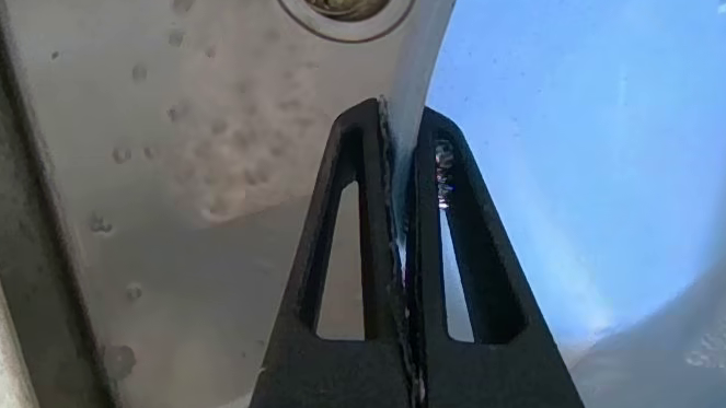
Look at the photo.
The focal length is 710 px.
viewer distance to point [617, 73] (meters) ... 0.181
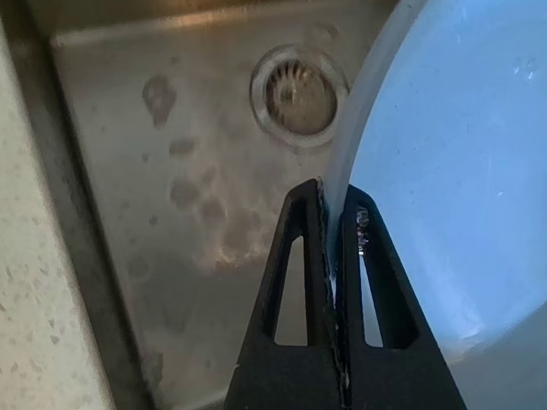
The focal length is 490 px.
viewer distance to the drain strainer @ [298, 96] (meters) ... 0.542
